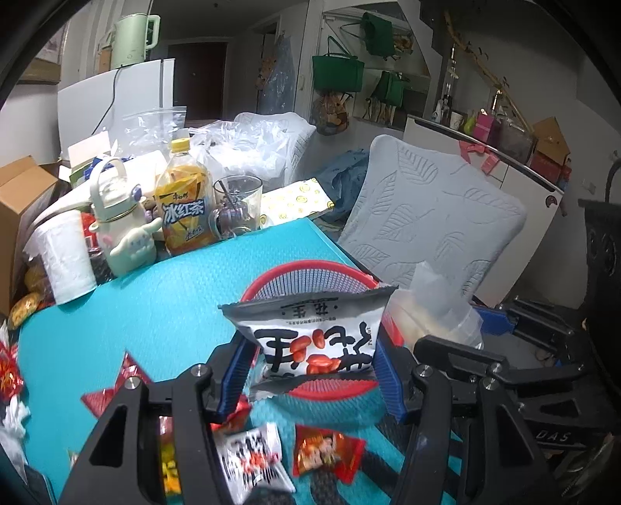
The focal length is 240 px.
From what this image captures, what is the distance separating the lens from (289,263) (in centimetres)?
29.8

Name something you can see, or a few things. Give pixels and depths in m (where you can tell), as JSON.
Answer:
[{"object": "teal mat", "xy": [155, 310], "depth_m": 0.269}, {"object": "black-and-white peanut packet", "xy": [314, 337], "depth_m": 0.096}, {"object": "cream flask", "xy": [120, 217], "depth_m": 0.258}, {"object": "glass mug", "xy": [236, 206]}, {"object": "red mesh basket", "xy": [311, 276]}, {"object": "white cup", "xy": [66, 256]}]

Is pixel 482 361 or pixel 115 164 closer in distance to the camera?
pixel 482 361

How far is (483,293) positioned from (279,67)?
2445mm

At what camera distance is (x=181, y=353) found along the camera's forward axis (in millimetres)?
240

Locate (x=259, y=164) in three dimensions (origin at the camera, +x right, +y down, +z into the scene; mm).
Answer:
(-129, -254, 572)

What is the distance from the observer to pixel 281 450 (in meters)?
0.178

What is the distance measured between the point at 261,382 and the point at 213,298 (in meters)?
0.223

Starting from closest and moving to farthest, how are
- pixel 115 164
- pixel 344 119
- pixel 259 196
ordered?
pixel 115 164, pixel 259 196, pixel 344 119

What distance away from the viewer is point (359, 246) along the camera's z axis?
647mm

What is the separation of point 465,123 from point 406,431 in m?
1.686

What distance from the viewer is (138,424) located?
1.73 inches

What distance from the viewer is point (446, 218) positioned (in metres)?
0.500

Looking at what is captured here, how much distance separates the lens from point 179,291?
297 millimetres

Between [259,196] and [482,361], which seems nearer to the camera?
[482,361]

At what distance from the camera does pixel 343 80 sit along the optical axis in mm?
1500

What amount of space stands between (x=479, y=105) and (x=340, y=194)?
1.784 metres

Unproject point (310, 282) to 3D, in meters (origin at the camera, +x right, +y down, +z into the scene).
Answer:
(0.001, 0.025, 0.315)
